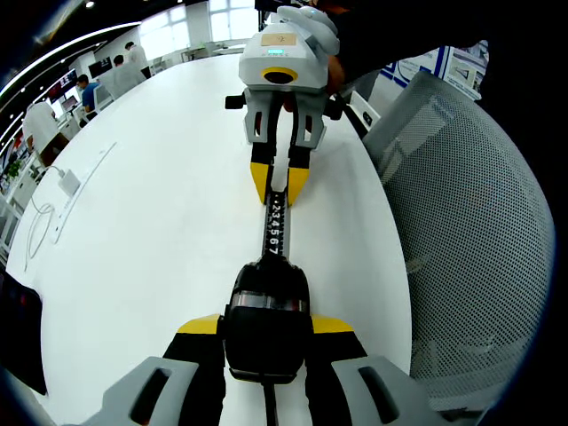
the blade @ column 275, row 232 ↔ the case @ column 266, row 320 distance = 12.4 centimeters
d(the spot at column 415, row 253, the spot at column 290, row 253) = 16.9 centimeters
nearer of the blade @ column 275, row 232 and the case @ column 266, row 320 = the case
